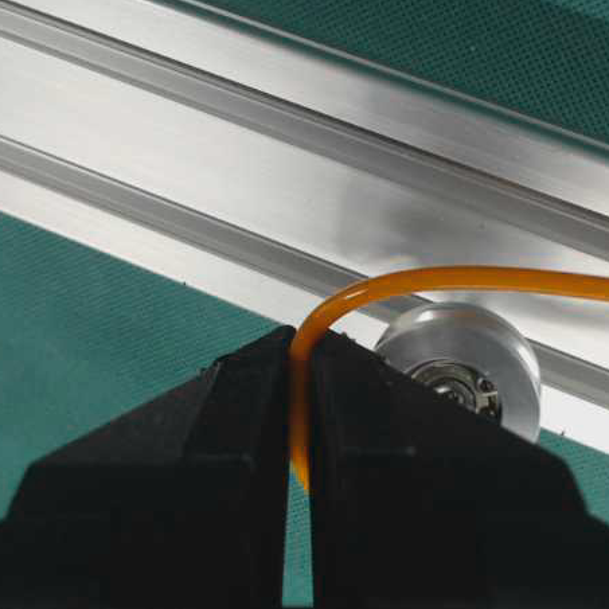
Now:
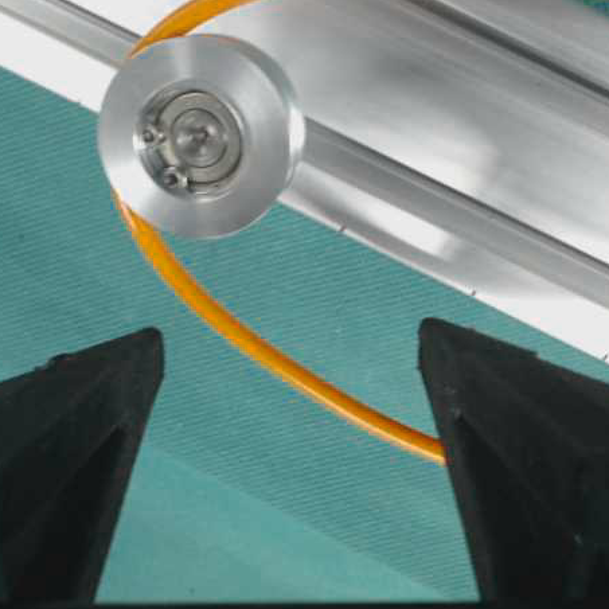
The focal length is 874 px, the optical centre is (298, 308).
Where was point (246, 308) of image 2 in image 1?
hidden
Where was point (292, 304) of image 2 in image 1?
hidden
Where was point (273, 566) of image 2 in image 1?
out of view
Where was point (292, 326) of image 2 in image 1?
hidden
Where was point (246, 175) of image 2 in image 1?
hidden
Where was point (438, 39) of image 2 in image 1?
out of view
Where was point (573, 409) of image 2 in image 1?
on the gripper
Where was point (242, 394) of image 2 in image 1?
hidden
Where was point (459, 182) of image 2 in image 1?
out of view
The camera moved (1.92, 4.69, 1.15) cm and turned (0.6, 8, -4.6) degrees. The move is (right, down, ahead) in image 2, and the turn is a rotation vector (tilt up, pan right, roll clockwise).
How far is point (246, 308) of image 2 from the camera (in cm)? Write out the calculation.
In image 1: hidden, so can't triangulate
Depth: about 22.0 cm
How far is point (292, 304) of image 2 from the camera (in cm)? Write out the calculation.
In image 1: hidden, so can't triangulate
Depth: about 21.8 cm
